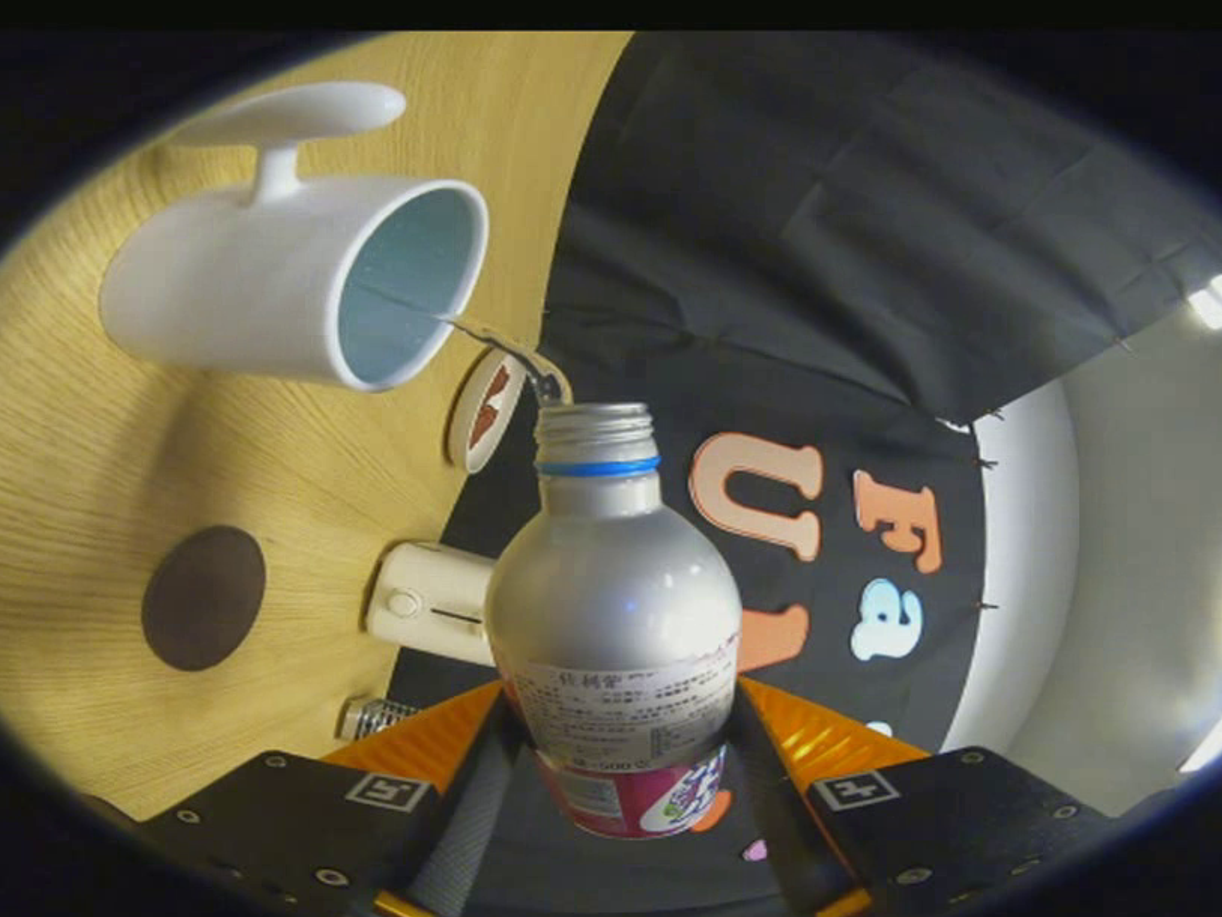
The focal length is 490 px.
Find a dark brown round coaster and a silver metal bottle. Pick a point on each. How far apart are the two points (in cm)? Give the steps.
Dark brown round coaster: at (208, 584), depth ≈ 18.9 cm
Silver metal bottle: at (615, 591), depth ≈ 10.0 cm
Gap in the image plane ≈ 21.2 cm
Depth gap = 18.9 - 10.0 = 8.9 cm
Straight-line distance = sqrt(gap in the image plane^2 + depth gap^2) = sqrt(21.2^2 + 8.9^2) = 23.0 cm
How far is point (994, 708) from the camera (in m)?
1.166
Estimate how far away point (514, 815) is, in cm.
69.4
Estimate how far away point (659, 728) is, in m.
0.105
